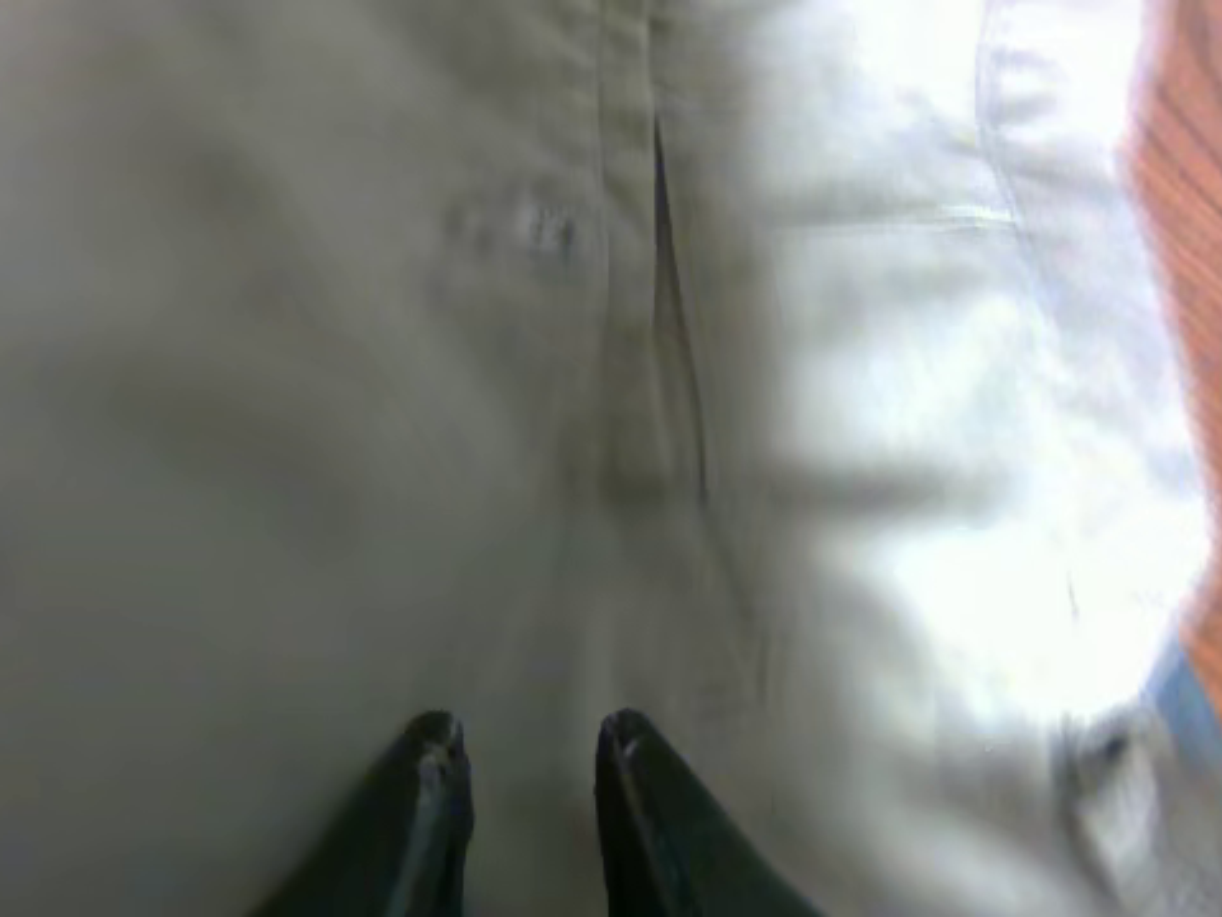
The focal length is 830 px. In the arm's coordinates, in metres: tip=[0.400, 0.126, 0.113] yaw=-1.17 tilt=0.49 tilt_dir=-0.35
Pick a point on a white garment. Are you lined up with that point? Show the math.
White garment: at (253, 441)
Going straight down, the gripper lands at: (361, 540)
Gap right in the picture ≈ -0.026 m
Gap up in the picture ≈ 0.025 m
Picture right, in the arm's axes = (cos(yaw), sin(yaw)) = (cos(-1.17), sin(-1.17)) = (0.390, -0.921)
Picture up, in the arm's axes = (-sin(yaw), cos(yaw)) = (0.921, 0.390)
Move = gap right * picture right + gap up * picture up = -0.026 * (0.390, -0.921) + 0.025 * (0.921, 0.390) = (0.013, 0.034) m
Goal = tip + move = (0.400, 0.126) + (0.013, 0.034) = (0.413, 0.160) m
Distance to move = sqrt(0.013^2 + 0.034^2) = 0.036 m
Lined up (within 0.02 m)? 0.036 >= 0.02, so no
